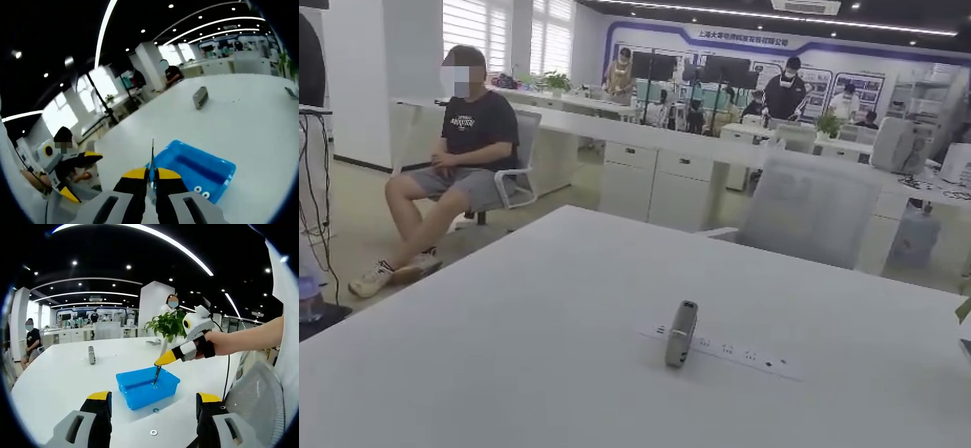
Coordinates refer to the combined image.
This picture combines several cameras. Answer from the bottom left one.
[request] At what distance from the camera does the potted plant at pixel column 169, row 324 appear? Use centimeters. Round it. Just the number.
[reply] 72
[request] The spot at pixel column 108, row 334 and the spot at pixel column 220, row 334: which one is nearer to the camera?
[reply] spot at pixel column 220, row 334
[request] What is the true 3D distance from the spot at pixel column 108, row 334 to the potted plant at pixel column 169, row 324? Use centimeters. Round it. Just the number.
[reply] 125
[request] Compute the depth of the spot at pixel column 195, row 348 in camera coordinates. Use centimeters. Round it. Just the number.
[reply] 21
